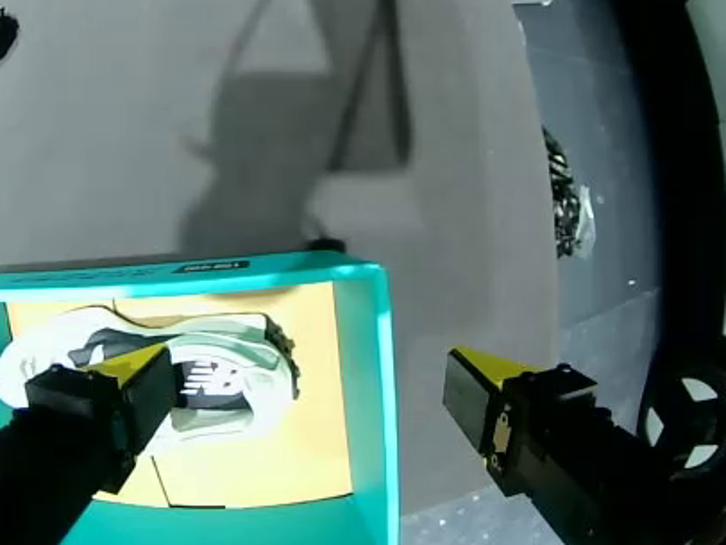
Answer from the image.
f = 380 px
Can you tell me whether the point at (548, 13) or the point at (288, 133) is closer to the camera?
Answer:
The point at (288, 133)
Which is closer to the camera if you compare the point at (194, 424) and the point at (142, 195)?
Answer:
The point at (194, 424)
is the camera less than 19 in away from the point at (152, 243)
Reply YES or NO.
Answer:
YES
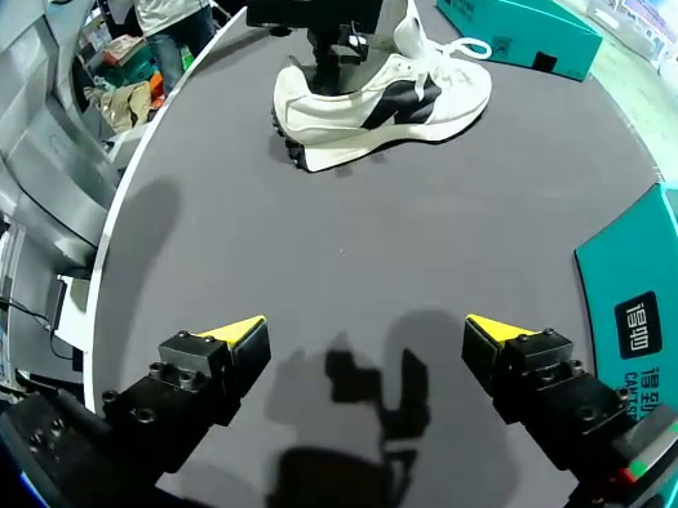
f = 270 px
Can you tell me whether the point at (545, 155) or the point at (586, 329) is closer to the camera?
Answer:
The point at (586, 329)
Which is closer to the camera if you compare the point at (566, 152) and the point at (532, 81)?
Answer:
The point at (566, 152)
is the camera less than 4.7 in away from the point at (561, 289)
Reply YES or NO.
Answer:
NO
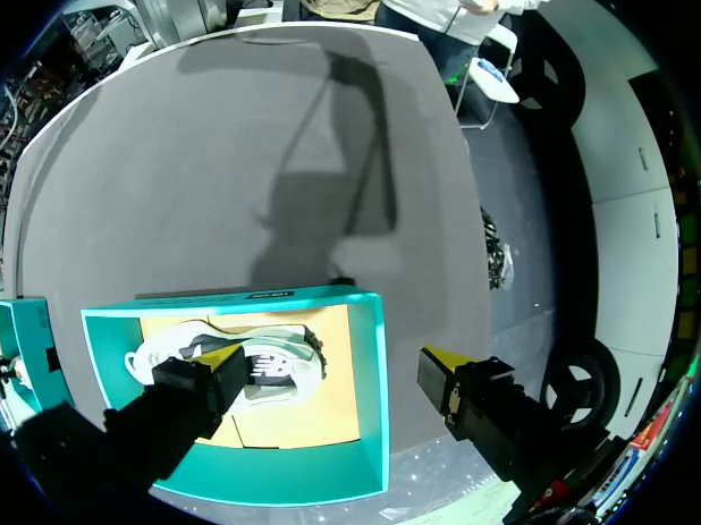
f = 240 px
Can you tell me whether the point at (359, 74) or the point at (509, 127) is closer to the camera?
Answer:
The point at (359, 74)
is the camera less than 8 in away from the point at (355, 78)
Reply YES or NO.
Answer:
NO
